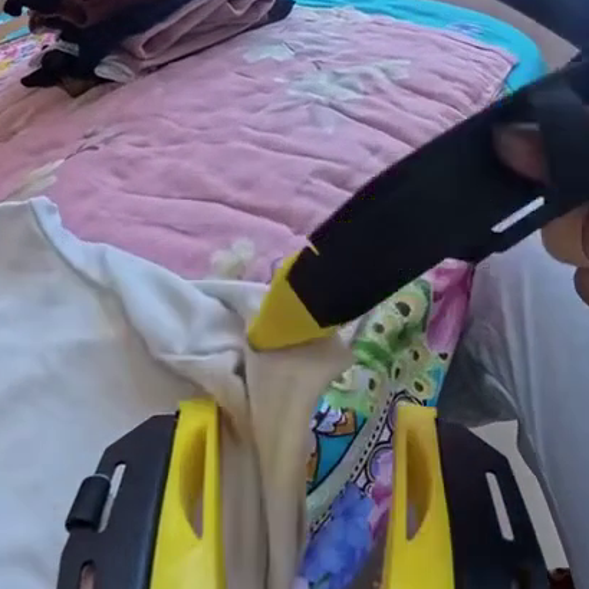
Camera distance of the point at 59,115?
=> Around 0.458m.
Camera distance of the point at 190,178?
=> Around 0.328m.
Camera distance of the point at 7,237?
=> Around 0.256m.
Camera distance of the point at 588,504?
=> Around 0.176m.
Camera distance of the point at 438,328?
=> Around 0.314m.
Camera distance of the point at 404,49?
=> Around 0.539m.
